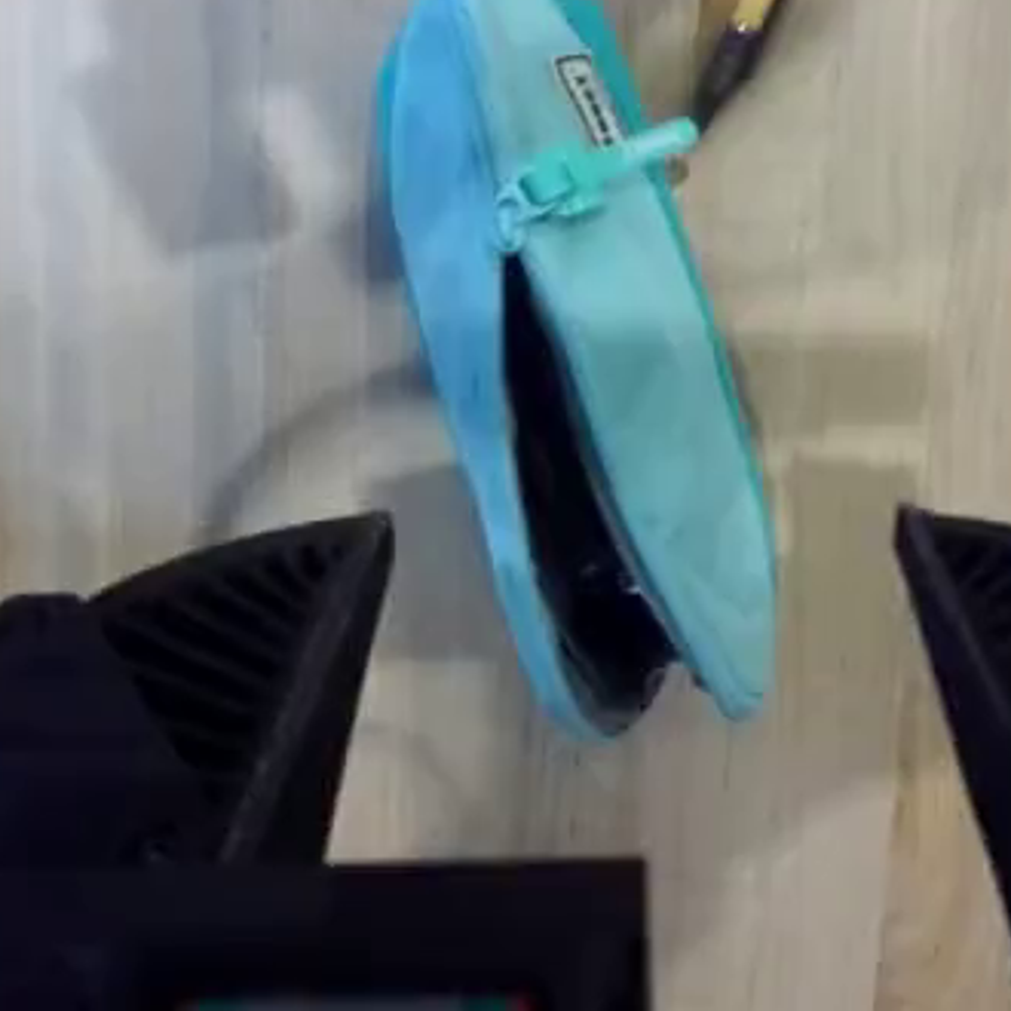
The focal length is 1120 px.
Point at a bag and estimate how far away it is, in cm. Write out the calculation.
Position in the image: (549, 271)
Opposite edges: (430, 365), (710, 311)
Span in the image = sqrt((710 - 430)^2 + (365 - 311)^2) = 285 px
True span: about 8.0 cm
Depth = focal length * true span / span in the image = 1120 * 8.0 / 285 = 31.4 cm
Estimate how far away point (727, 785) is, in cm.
40.2
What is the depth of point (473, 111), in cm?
28.4
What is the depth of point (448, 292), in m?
0.296
